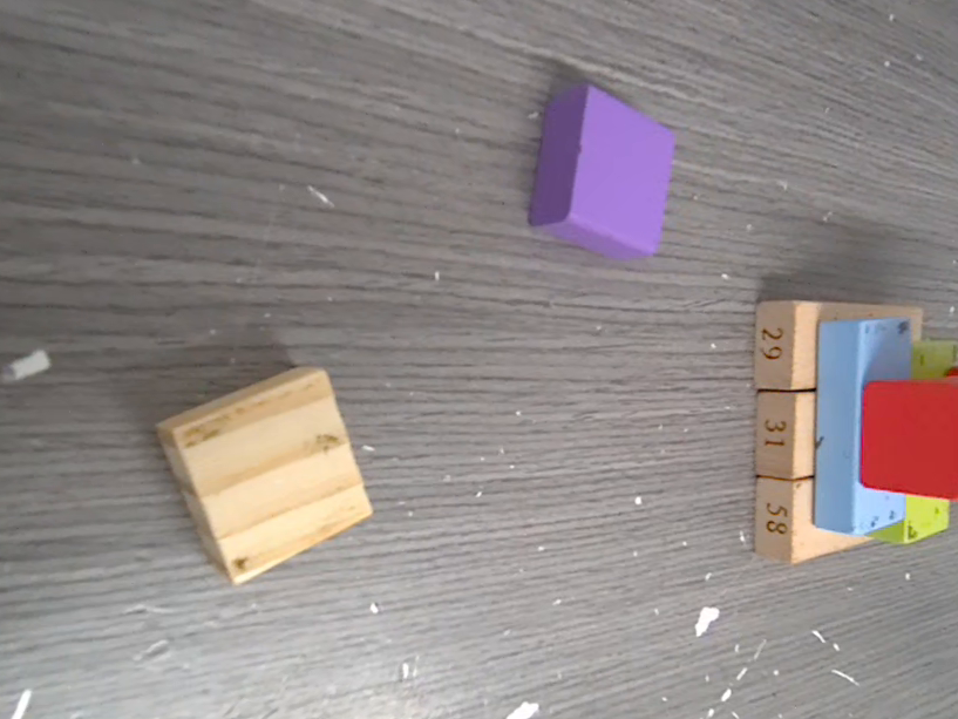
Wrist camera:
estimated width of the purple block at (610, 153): 1.3 inches
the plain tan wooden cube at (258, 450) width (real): 1.2 inches
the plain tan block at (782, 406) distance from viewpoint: 9.5 inches
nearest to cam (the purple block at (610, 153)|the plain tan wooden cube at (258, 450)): the plain tan wooden cube
